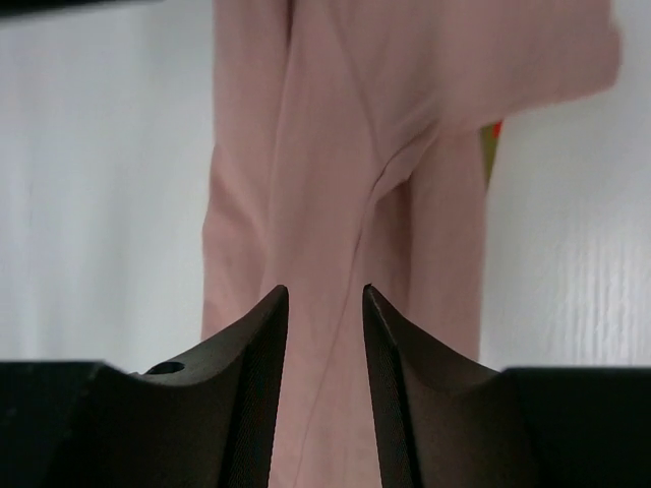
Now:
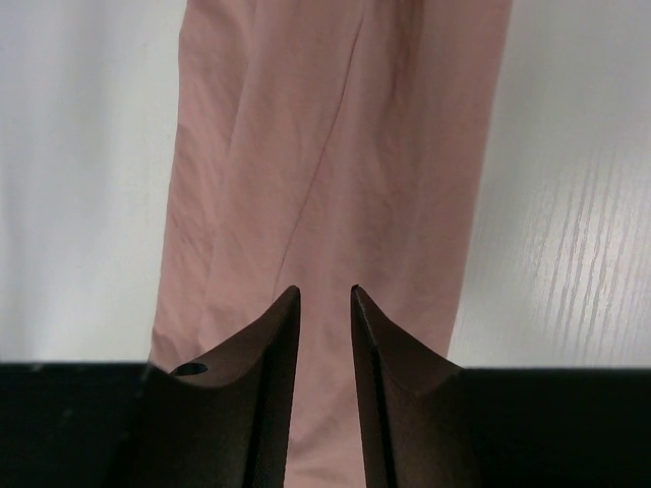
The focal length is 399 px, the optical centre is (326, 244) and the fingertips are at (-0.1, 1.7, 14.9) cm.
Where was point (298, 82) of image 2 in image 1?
[309, 278]
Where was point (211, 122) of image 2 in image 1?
[234, 305]
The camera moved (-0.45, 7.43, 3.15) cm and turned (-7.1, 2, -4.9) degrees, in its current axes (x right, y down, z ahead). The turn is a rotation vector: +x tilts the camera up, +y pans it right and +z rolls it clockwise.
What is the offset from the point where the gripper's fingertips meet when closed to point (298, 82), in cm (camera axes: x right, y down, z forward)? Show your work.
In image 1: (309, 278)
Lens distortion: small
Without the rotation = (309, 278) rotated by (7.1, -2, 4.9) degrees = (294, 226)
Disparity in y = 226 - 82 = 144 px
Pixels from centre = 226 - 244 = -18 px
Depth = (focal length * move down - pixels from centre * move ahead) / disparity = (399 * 7.43 - (-18) * 3.15) / 144 = (2964.57 - (-56.7)) / 144 = 3021.27 / 144 = 21.0 cm
Right of the camera = (x - centre x) * depth / focal length = (298 - 326) * 21.0 / 399 = -1.5 cm
Down from the camera = (y - centre y) * depth / focal length = (82 - 244) * 21.0 / 399 = -8.5 cm
Offset = (right, down, depth) - fingertips = (-1.5, -8.5, 21.0) - (-0.1, 1.7, 14.9) = (-1.4, -10.2, 6.1) cm
Is that point where the fingertips would close? no
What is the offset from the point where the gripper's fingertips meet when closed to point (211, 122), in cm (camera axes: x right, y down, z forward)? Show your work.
In image 1: (234, 305)
Lens distortion: small
Without the rotation = (234, 305) rotated by (7.1, -2, 4.9) degrees = (217, 247)
Disparity in y = 247 - 122 = 125 px
Pixels from centre = 247 - 244 = 3 px
Depth = (focal length * move down - pixels from centre * move ahead) / disparity = (399 * 7.43 - 3 * 3.15) / 125 = (2964.57 - 9.45) / 125 = 2955.12 / 125 = 23.6 cm
Right of the camera = (x - centre x) * depth / focal length = (211 - 326) * 23.6 / 399 = -6.8 cm
Down from the camera = (y - centre y) * depth / focal length = (122 - 244) * 23.6 / 399 = -7.2 cm
Offset = (right, down, depth) - fingertips = (-6.8, -7.2, 23.6) - (-0.1, 1.7, 14.9) = (-6.7, -8.9, 8.7) cm
Is that point where the fingertips would close? no
